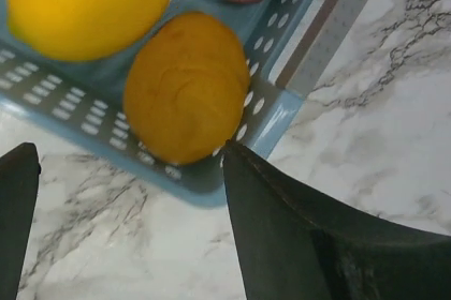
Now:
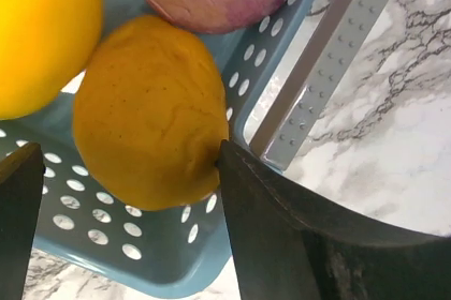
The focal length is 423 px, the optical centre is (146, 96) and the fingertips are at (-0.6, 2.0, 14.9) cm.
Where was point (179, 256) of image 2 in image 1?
[213, 174]
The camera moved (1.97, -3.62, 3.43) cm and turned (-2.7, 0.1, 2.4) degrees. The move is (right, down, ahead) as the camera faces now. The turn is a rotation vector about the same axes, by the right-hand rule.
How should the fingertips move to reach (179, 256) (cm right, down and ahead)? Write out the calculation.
In image 1: (213, 174)
Lens distortion: small
Without the rotation = (213, 174) rotated by (2.7, -0.1, -2.4) degrees = (215, 151)
Parallax in y = 151 - 256 = -105 px
Pixels from centre = 151 - 96 = 55 px
Depth = (focal length × move down - pixels from centre × move ahead) / parallax = (423 × (-3.62) - 55 × 3.43) / (-105) = (-1531.26 - 188.65) / (-105) = -1719.91 / (-105) = 16.4 cm
Right of the camera = (x - centre x) × depth / focal length = (179 - 146) × 16.4 / 423 = 1.3 cm
Down from the camera = (y - centre y) × depth / focal length = (256 - 96) × 16.4 / 423 = 6.2 cm
From the fingertips = (right, down, depth) - fingertips = (1.3, 6.2, 16.4) - (-0.6, 2.0, 14.9) = (1.9, 4.2, 1.5) cm
Between the fingers? no
